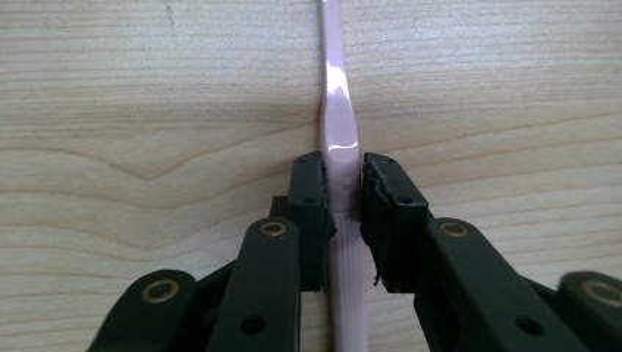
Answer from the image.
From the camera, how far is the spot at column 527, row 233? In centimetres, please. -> 11.8 cm
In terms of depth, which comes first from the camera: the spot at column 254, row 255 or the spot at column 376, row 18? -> the spot at column 254, row 255
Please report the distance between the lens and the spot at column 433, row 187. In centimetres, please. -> 11.1 cm
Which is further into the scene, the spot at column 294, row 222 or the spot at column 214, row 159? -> the spot at column 214, row 159
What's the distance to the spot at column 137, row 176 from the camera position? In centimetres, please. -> 10.2 cm
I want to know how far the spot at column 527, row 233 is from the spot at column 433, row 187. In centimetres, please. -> 4.2 cm
